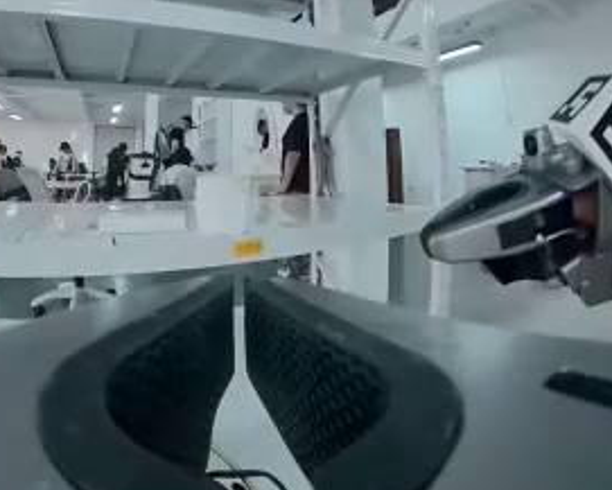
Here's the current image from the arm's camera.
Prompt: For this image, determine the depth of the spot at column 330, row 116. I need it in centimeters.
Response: approximately 132.0 cm

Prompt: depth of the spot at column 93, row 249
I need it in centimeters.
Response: approximately 47.0 cm

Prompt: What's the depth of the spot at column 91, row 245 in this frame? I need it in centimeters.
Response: approximately 46.7 cm

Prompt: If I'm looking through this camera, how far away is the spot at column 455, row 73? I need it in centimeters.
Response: approximately 430.6 cm

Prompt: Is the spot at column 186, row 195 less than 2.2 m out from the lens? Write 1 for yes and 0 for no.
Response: 0

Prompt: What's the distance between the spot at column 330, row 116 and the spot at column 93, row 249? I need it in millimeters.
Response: approximately 1089 mm

